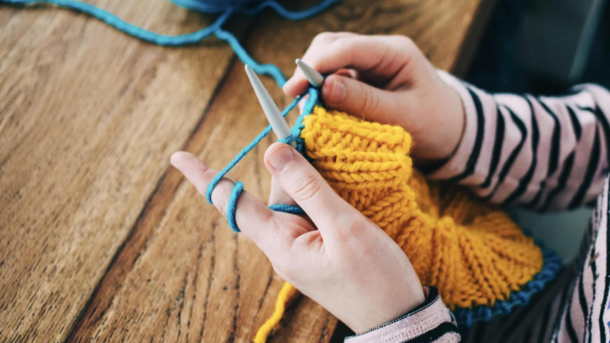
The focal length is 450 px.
I'd like the distance from the camera to the knitting needle at [269, 107]. Answer in cm. about 25.6 cm
Between the spot at [92, 200] and the spot at [122, 170], how far is it? Answer in cm. about 2.8 cm
Find the depth of the spot at [92, 200]. Answer in cm. about 31.2 cm
If I'm looking through this camera, how far away is the spot at [122, 170]? Answer in cm. about 32.2 cm
Depth of the spot at [420, 74] from the viewer? Answer in cm. about 32.1 cm
How far away does the spot at [134, 179] sit from the point where this was shot? Answer in cm. about 32.0 cm
I'd like to know the distance between the spot at [134, 179] and the knitting needle at [269, 107]. Answer in cm. about 12.8 cm
